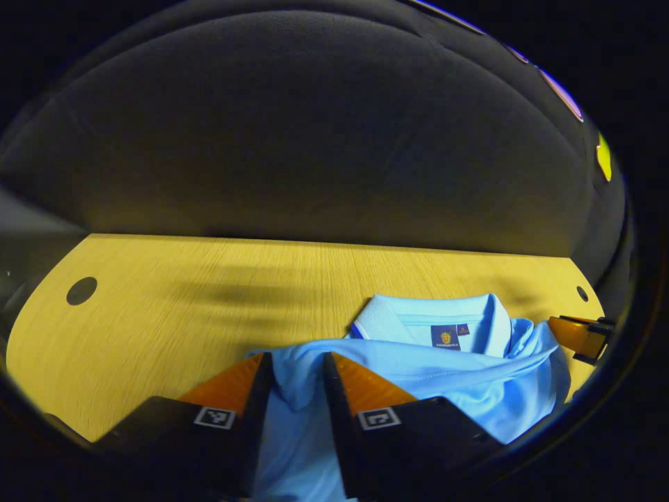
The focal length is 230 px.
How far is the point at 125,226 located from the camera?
0.199 metres

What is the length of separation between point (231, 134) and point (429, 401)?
0.214m

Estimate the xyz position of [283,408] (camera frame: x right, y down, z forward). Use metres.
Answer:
(-0.026, 0.111, 0.103)

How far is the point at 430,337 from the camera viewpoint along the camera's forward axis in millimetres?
167

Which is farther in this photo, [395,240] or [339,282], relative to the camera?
[395,240]

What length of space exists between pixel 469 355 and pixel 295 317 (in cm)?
14.7

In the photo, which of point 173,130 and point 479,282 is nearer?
point 173,130

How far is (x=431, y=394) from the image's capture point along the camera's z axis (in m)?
0.106

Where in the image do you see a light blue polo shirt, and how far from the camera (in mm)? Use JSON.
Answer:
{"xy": [454, 380], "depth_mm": 113}

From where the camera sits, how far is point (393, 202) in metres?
0.201

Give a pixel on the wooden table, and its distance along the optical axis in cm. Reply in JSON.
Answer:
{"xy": [168, 314], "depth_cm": 14.0}

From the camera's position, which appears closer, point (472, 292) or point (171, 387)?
point (171, 387)

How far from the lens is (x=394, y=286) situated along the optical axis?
0.208m

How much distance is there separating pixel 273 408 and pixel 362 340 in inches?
3.12

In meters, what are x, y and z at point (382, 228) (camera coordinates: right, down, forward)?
(0.051, -0.027, 0.231)

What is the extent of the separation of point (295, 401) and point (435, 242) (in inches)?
9.33

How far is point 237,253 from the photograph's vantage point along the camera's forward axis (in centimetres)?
21.8

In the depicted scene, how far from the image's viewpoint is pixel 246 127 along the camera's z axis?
0.130 meters

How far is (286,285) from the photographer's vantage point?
191mm
